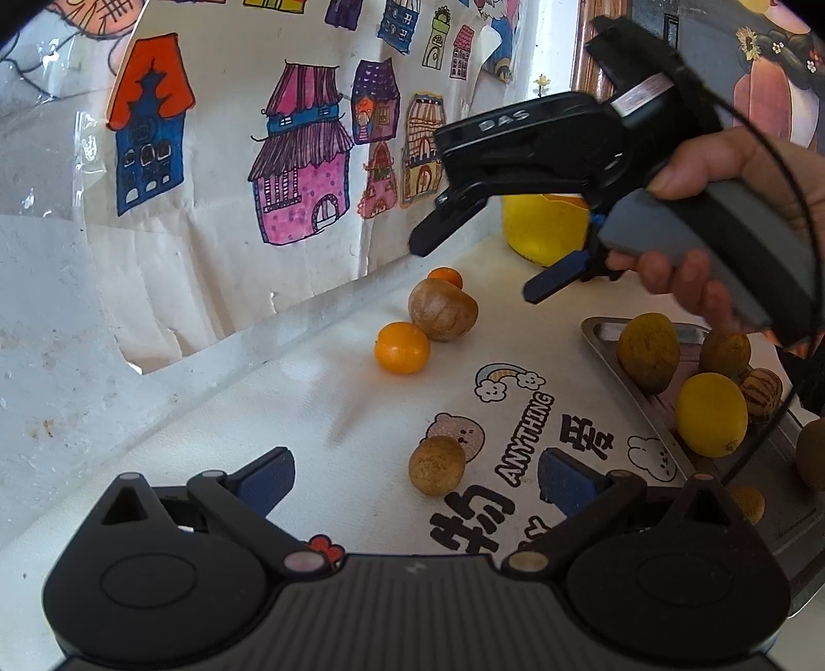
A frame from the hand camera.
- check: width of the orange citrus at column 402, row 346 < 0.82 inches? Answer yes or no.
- no
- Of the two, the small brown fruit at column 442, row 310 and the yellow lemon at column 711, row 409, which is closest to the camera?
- the yellow lemon
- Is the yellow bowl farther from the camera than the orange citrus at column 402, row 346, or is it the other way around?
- the yellow bowl
